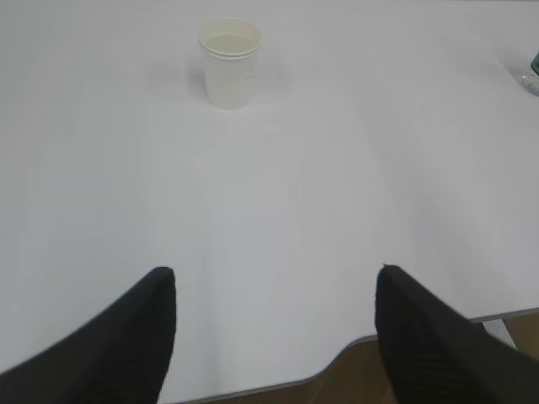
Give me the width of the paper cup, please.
about 60 millimetres
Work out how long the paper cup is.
about 107 millimetres
